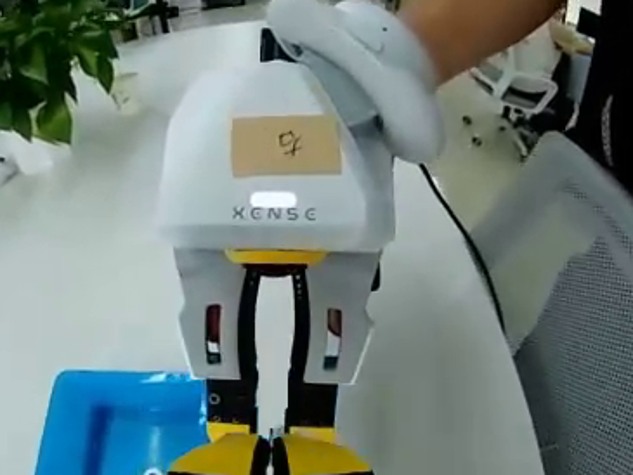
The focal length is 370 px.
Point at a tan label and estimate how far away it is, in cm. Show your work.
Position in the image: (273, 146)
Endpoints: (231, 146), (338, 144)
Apparent size = sqrt((338 - 231)**2 + (146 - 144)**2) = 107 px
Actual size ~ 2.5 cm
Distance = focal length * actual size / apparent size = 370 * 2.5 / 107 = 8.6 cm
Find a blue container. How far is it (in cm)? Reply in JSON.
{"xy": [115, 425], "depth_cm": 25.3}
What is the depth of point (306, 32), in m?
0.083
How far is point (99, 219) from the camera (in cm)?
43.7
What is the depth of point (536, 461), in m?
0.196
